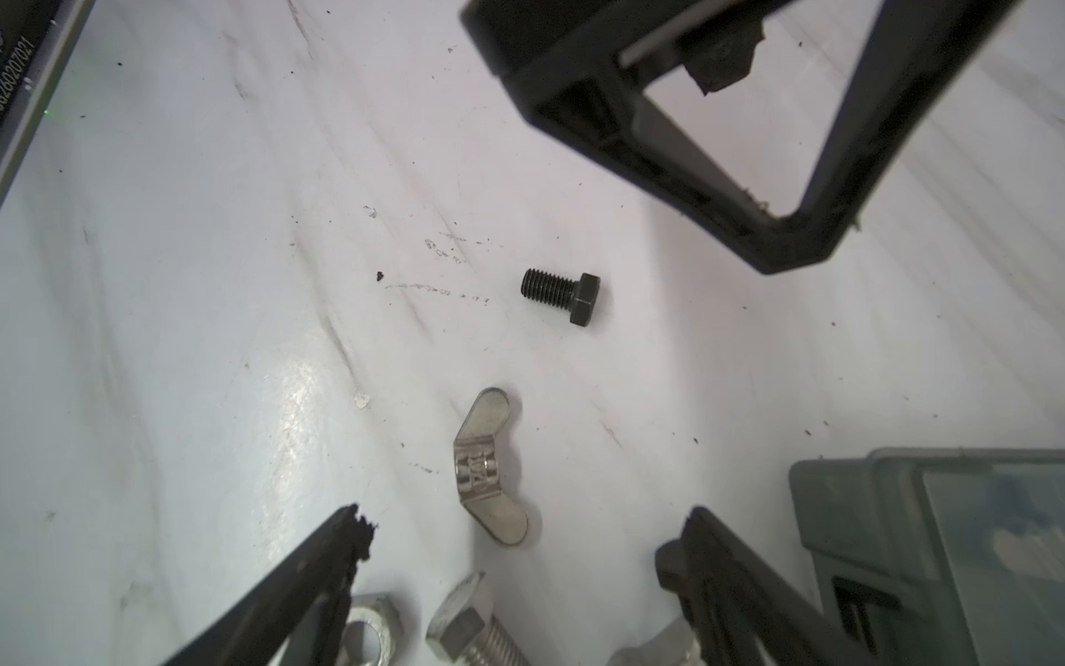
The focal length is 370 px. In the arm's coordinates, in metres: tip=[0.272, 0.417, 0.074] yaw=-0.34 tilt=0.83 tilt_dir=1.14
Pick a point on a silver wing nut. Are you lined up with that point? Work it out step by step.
Silver wing nut: pixel (490, 467)
Spot straight below the gripper: (501, 505)
Gap right in the picture ≈ -0.005 m
Gap up in the picture ≈ 0.013 m
Picture right, in the arm's axes = (cos(yaw), sin(yaw)) = (cos(-0.34), sin(-0.34)) = (0.943, -0.333)
Picture up, in the arm's axes = (-sin(yaw), cos(yaw)) = (0.333, 0.943)
Move = gap right × picture right + gap up × picture up = -0.005 × (0.943, -0.333) + 0.013 × (0.333, 0.943) = (0.000, 0.014) m
Goal = tip + move = (0.272, 0.417) + (0.000, 0.014) = (0.272, 0.431) m
Distance to move = √(0.000² + 0.014²) = 0.014 m
Lined up (within 0.02 m)? 0.014 < 0.02, so yes
